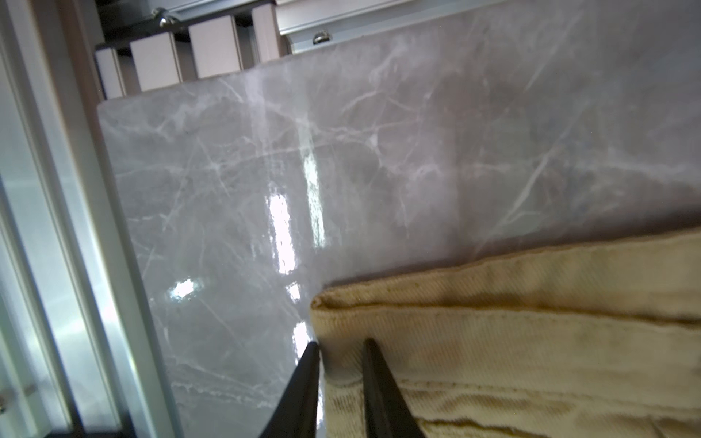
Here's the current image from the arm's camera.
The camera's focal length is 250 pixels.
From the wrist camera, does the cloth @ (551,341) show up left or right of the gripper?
Right.
